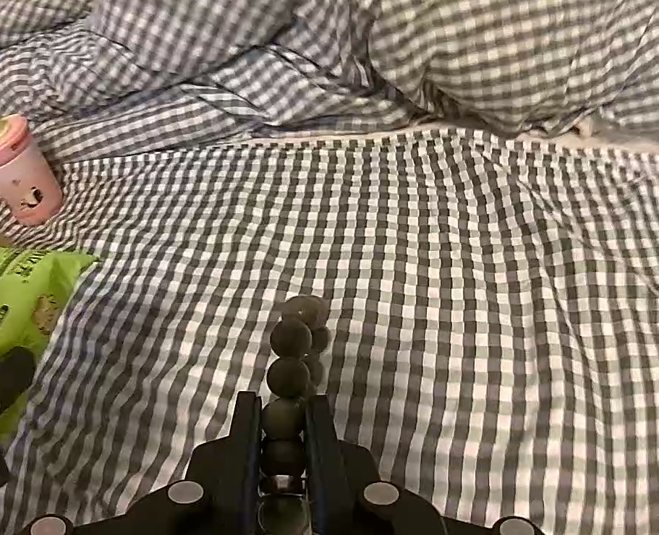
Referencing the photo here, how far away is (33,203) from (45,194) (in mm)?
20

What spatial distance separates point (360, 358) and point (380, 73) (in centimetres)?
30.3

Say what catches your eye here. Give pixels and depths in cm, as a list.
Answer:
- checked bed (535, 327): 30.5 cm

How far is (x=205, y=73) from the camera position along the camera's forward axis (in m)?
0.493

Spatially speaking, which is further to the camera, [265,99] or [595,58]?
[265,99]

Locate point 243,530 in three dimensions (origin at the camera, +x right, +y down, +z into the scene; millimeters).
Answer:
(-14, 45, 66)

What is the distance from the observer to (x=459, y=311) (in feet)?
1.077

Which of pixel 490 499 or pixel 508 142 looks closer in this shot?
pixel 490 499

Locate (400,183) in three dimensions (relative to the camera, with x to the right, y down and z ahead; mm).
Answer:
(71, -84, 436)

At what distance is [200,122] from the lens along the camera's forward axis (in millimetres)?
520

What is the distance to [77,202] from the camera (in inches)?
20.47

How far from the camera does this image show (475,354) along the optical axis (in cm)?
30.3

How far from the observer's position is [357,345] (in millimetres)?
321

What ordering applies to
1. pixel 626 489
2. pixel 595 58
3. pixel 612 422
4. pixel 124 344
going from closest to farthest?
1. pixel 626 489
2. pixel 612 422
3. pixel 124 344
4. pixel 595 58

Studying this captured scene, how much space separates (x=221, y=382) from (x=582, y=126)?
0.478 m

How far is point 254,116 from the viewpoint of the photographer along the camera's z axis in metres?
0.501

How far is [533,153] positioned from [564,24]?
5.63 inches

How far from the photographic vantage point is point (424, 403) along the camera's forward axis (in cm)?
28.5
